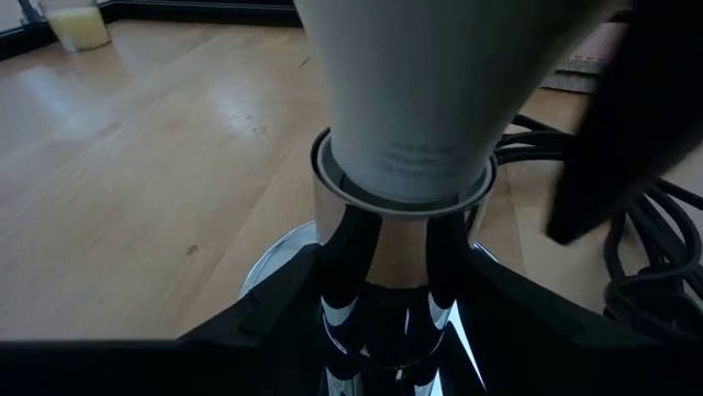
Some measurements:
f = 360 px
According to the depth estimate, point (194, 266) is 156 millimeters from the camera.
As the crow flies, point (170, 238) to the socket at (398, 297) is 129 millimeters.
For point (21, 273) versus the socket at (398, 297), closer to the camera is the socket at (398, 297).
